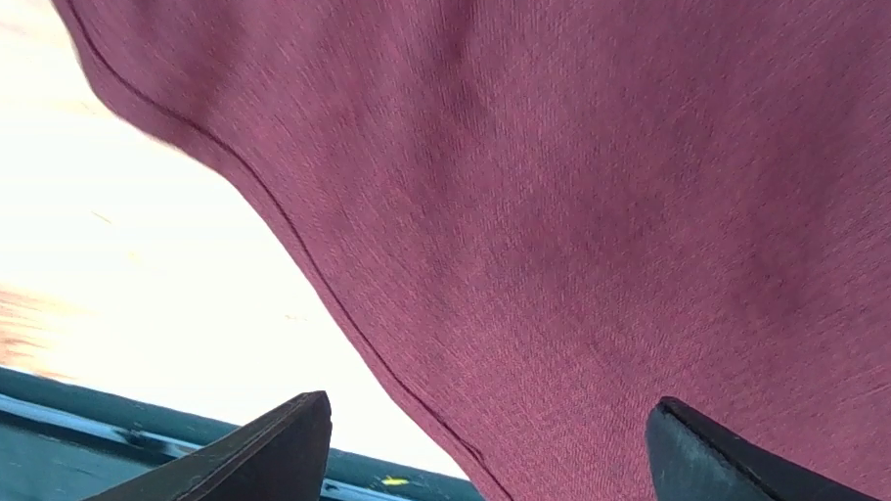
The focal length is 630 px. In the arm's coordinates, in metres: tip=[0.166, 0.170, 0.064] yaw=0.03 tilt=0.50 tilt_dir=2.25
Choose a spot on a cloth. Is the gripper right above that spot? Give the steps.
Cloth: pixel (741, 199)
Spot straight below the gripper: (541, 312)
Error right in the image: about 0.052 m
Error up in the image: about 0.040 m
Image right, in the arm's axes = (cos(yaw), sin(yaw)) = (cos(0.03), sin(0.03)) = (1.000, 0.030)
Image up, in the arm's axes = (-sin(yaw), cos(yaw)) = (-0.030, 1.000)
Move = error right * image right + error up * image up = 0.052 * (1.000, 0.030) + 0.040 * (-0.030, 1.000) = (0.051, 0.042) m
Goal = tip + move = (0.166, 0.170) + (0.051, 0.042) = (0.217, 0.212) m
Length of the move = sqrt(0.051^2 + 0.042^2) = 0.066 m
Lined up (within 0.02 m)? 0.066 >= 0.02, so no
